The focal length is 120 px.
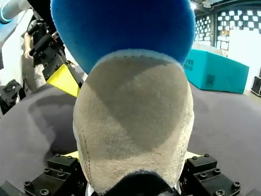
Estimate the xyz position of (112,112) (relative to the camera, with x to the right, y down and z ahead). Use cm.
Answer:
(-0.8, 0.6, 5.3)

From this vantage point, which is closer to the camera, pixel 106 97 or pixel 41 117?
pixel 106 97

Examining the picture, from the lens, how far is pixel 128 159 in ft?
0.17

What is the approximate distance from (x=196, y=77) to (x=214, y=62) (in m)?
0.10

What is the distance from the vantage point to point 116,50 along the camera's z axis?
0.06 metres

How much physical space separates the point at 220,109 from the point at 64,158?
1.122 feet

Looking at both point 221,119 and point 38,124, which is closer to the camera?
point 38,124

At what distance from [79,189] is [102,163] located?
0.132 feet

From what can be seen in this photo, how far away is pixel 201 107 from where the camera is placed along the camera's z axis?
25.4cm

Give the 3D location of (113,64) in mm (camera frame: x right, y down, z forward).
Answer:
(-8, -16, 54)

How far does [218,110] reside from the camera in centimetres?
24.1

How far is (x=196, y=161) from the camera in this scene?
0.215 ft

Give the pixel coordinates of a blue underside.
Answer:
[125, 14]

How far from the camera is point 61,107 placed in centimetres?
24.8

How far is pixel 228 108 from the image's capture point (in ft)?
0.82

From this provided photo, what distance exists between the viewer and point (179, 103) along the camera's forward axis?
0.06 meters

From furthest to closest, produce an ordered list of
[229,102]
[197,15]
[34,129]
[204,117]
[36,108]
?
[197,15]
[229,102]
[36,108]
[204,117]
[34,129]

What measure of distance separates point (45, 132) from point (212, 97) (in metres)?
0.45
